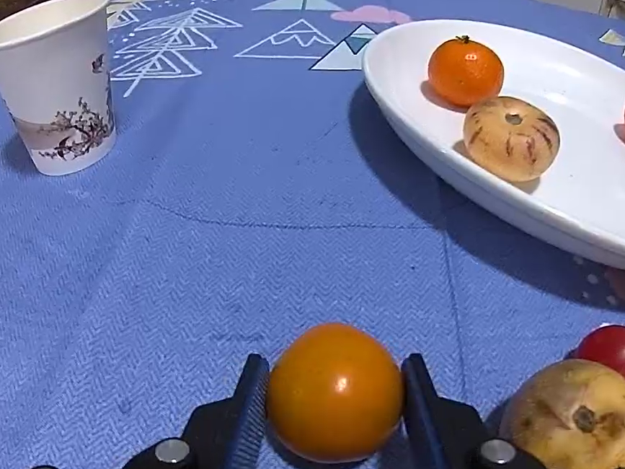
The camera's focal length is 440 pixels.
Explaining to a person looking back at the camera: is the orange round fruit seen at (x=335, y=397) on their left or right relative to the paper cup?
left
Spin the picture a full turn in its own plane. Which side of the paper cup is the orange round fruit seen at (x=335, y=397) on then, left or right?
right
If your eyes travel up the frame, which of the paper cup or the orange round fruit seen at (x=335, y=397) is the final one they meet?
the paper cup
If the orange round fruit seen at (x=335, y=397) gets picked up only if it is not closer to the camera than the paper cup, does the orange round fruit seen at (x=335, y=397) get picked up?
no
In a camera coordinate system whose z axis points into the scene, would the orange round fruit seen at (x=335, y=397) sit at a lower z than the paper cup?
yes
